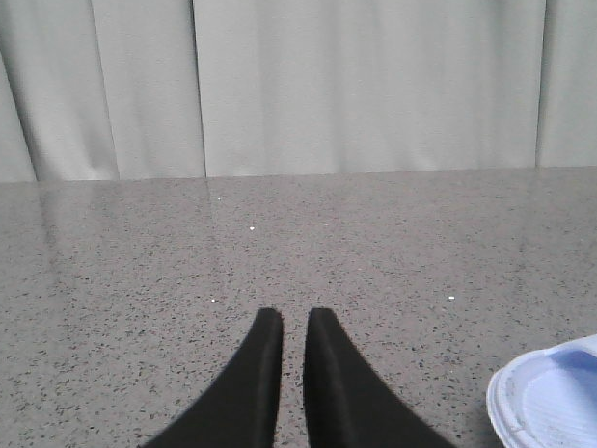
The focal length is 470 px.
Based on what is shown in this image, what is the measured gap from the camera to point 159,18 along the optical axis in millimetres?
554

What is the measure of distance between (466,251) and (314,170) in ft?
0.917

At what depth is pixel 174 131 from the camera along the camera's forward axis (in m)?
0.608

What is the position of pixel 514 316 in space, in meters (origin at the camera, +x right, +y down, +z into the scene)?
(0.136, 0.058, 0.305)

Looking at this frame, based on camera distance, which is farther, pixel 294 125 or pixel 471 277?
pixel 294 125

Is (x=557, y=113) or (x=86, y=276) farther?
(x=557, y=113)

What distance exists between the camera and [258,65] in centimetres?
57.5

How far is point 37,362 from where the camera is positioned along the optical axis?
28.1 cm

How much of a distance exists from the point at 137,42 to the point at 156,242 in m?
0.270

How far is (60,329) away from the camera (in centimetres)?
31.3

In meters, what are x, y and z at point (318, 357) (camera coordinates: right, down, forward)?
(0.004, 0.025, 0.092)

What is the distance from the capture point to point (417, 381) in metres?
0.253

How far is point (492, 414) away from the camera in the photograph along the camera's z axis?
195 millimetres

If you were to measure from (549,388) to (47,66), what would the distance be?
0.619 metres

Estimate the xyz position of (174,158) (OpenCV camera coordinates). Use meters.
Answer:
(-0.164, -0.086, 0.623)

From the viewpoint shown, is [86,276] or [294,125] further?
[294,125]

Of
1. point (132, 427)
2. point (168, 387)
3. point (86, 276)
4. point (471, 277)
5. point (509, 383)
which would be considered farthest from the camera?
point (86, 276)

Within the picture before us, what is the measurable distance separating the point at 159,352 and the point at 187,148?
38.0 cm

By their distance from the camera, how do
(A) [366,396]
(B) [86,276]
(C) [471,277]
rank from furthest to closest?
1. (B) [86,276]
2. (C) [471,277]
3. (A) [366,396]

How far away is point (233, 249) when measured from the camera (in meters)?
0.419

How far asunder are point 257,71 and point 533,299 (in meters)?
0.405

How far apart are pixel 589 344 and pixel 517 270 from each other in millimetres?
150

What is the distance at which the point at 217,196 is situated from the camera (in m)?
0.561
